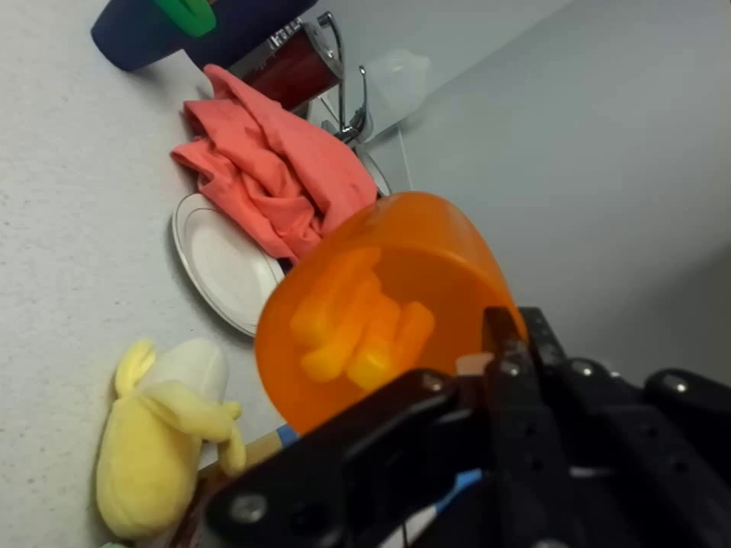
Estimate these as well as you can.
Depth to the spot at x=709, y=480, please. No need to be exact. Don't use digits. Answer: Eighty-one millimetres.
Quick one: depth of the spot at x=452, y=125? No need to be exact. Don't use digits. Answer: One thousand three hundred nineteen millimetres.
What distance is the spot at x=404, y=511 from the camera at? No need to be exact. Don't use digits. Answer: One hundred fourteen millimetres.
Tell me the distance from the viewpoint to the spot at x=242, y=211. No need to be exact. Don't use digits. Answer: Five hundred fifty-three millimetres.
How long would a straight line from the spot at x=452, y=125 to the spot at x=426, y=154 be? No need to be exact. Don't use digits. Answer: Ninety-two millimetres.
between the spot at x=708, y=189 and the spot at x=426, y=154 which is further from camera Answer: The spot at x=426, y=154.
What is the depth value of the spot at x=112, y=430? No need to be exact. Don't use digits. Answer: Three hundred thirteen millimetres.
